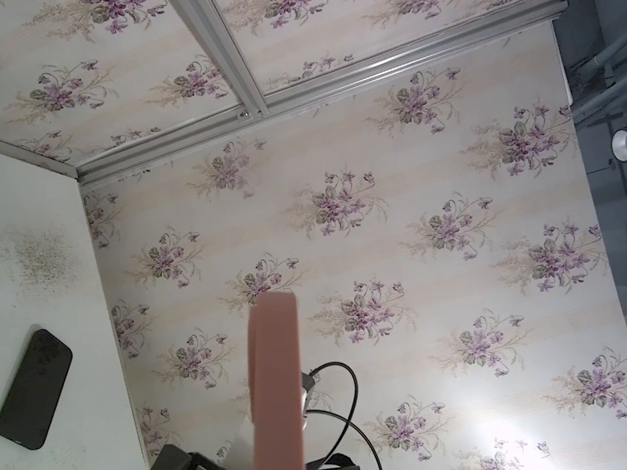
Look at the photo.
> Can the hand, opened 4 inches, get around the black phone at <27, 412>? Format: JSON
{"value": true}
